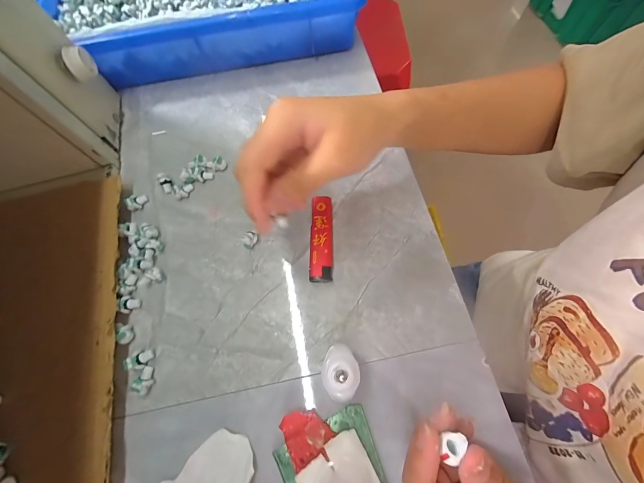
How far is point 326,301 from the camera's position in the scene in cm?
23.6

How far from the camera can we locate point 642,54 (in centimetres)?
18.7

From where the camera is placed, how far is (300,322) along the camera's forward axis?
232 millimetres

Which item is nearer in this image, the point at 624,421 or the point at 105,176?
the point at 624,421

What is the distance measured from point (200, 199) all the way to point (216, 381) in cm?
16.6

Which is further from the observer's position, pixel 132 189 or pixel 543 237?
pixel 543 237

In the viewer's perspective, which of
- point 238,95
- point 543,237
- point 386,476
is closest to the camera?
point 386,476

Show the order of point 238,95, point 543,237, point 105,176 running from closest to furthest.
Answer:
1. point 105,176
2. point 238,95
3. point 543,237

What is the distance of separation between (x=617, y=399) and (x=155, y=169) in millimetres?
433

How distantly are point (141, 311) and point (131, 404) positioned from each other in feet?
0.232

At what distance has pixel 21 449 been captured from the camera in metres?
0.202

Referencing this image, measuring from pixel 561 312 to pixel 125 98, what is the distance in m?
0.494

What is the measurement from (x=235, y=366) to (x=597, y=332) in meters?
0.262

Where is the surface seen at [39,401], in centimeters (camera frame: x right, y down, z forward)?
(-21.1, 12.0, 21.4)

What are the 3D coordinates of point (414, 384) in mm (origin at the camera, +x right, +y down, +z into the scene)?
(69, 106, 212)

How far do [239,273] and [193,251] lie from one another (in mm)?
50

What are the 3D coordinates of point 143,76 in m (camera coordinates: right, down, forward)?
(-0.213, -0.196, 0.340)

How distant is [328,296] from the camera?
0.237 metres

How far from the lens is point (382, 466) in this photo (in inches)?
7.49

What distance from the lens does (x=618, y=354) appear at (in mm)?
191

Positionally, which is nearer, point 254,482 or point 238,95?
point 254,482

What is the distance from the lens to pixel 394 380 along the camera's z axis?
0.213 metres

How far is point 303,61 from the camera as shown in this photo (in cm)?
34.1
